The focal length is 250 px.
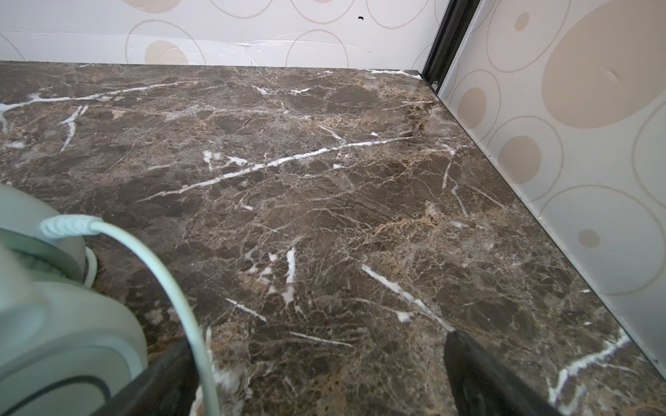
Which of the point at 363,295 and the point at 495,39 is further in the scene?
the point at 495,39

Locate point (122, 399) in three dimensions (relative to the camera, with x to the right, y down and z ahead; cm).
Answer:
(-5.3, 4.5, 6.2)

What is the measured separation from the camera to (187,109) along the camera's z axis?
0.890ft

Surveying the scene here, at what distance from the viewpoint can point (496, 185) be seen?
263 mm

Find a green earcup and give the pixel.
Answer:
(25, 310)

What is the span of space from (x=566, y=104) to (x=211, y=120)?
38.1 cm

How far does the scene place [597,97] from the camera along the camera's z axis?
0.812 feet

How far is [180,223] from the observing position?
190mm

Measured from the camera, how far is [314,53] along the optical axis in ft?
1.281

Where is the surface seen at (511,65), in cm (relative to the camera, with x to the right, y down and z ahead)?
(22.9, -17.3, 32.6)

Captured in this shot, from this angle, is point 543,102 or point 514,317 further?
point 543,102

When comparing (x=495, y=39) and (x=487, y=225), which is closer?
(x=487, y=225)

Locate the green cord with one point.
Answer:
(169, 276)

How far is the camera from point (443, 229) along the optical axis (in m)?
0.220

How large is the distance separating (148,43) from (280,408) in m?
0.435

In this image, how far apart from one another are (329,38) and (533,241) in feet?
1.187

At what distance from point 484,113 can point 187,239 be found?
1.344 feet

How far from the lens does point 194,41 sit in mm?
345

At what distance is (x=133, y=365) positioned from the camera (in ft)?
0.325
